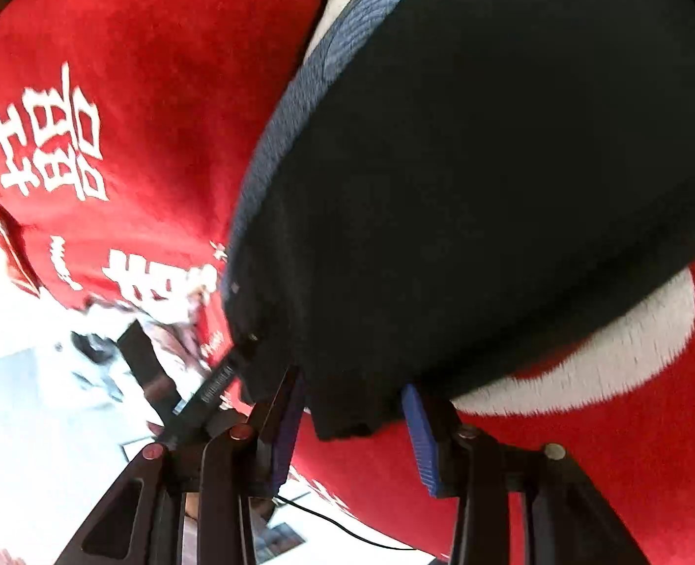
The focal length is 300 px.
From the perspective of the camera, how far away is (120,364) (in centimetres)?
68.7

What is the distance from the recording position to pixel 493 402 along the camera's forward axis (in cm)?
10.7

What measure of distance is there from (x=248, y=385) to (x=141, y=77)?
34.0cm

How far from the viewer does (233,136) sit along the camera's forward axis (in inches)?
11.59

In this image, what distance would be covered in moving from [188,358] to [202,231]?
1.442 ft

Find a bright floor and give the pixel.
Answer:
(39, 430)

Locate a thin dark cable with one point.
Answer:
(349, 532)

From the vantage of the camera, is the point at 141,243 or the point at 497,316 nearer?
the point at 497,316

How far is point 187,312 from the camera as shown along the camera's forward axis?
2.510 ft

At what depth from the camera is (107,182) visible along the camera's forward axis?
317mm

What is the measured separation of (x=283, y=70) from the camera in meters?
0.23

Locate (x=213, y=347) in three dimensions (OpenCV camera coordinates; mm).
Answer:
(-343, 162, 709)

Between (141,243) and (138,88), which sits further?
(141,243)

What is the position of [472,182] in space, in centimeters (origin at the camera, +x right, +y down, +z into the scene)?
(4.1, -3.3, 9.0)

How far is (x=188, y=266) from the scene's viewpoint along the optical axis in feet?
2.13

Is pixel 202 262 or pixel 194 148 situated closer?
pixel 194 148

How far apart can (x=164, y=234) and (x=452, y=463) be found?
572 millimetres

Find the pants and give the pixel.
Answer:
(481, 184)

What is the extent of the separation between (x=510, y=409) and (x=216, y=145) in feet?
1.18

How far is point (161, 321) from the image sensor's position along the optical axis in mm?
739
